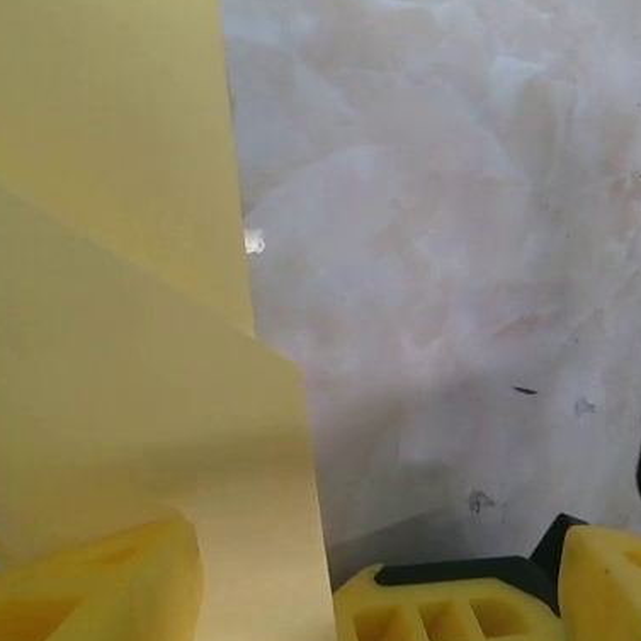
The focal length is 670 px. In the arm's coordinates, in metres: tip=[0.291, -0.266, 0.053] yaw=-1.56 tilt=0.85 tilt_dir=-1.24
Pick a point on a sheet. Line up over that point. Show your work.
Sheet: at (65, 323)
Where the gripper would land: (225, 471)
Offset right in the picture ≈ -0.030 m
Offset up in the picture ≈ 0.034 m
Picture right, in the arm's axes = (cos(yaw), sin(yaw)) = (cos(-1.56), sin(-1.56)) = (0.011, -1.000)
Picture up, in the arm's axes = (-sin(yaw), cos(yaw)) = (1.000, 0.011)
Move = offset right × picture right + offset up × picture up = -0.030 × (0.011, -1.000) + 0.034 × (1.000, 0.011) = (0.034, 0.030) m
Target = tip + move = (0.291, -0.266) + (0.034, 0.030) = (0.325, -0.236) m
Length of the move = √(0.034² + 0.030²) = 0.045 m
Already lined up (within 0.02 m)? 0.045 ≥ 0.02, so no
